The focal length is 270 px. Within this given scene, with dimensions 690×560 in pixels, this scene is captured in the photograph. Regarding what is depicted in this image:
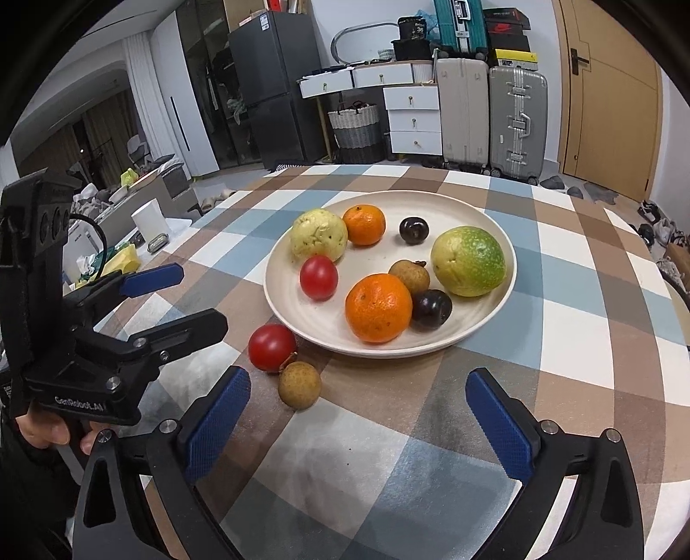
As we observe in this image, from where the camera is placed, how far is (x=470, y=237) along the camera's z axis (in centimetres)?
15.4

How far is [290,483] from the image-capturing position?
114 millimetres

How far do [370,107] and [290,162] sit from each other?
85.9 cm

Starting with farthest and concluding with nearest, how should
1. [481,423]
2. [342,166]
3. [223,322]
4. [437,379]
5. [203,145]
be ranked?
1. [203,145]
2. [342,166]
3. [437,379]
4. [223,322]
5. [481,423]

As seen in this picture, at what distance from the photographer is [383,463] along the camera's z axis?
0.387ft

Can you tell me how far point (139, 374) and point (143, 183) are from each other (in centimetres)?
137.9

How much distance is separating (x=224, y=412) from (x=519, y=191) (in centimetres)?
40.0

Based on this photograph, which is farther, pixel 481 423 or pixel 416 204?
pixel 416 204

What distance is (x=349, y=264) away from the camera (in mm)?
225

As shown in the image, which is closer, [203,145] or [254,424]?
[254,424]

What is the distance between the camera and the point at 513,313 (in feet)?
0.555

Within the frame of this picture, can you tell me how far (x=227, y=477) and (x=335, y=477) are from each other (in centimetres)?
6.8

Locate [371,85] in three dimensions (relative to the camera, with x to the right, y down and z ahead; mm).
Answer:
(94, -1392, 1319)

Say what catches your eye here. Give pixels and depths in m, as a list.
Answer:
- cream plate (453, 207): 0.239 m
- red tomato (318, 277): 0.188 m
- loose longan (300, 384): 0.134 m

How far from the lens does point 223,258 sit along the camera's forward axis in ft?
0.932

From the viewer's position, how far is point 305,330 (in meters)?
0.172

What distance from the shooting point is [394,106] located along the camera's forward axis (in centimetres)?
136.6

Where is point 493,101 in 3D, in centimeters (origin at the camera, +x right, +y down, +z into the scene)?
(77.9, -112.3, 104.7)
